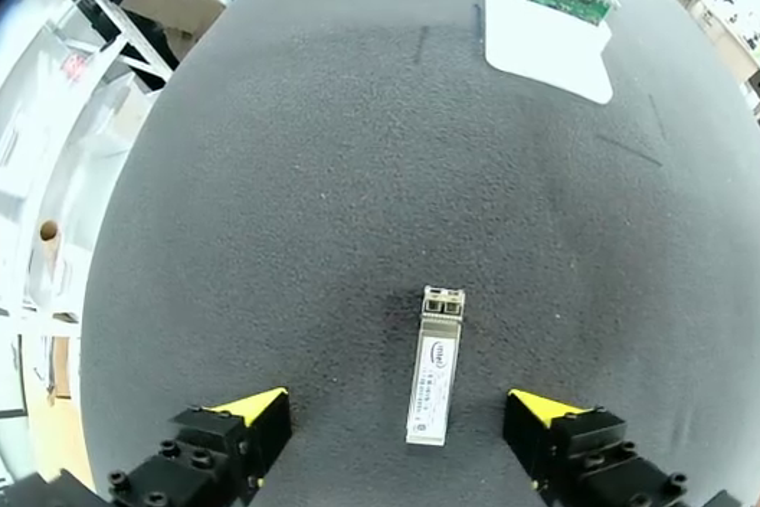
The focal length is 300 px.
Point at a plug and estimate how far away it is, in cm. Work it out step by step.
Location: (433, 363)
Opposite edges: (415, 364), (455, 369)
Size in pixels = √((455 - 415)² + (369 - 364)²) = 40 px
Real size ≈ 1.4 cm
Distance = focal length · real size / size in pixels = 300 · 1.4 / 40 = 10.5 cm
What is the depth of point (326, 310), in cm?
11.2
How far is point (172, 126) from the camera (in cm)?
13.0
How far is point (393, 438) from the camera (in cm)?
10.4
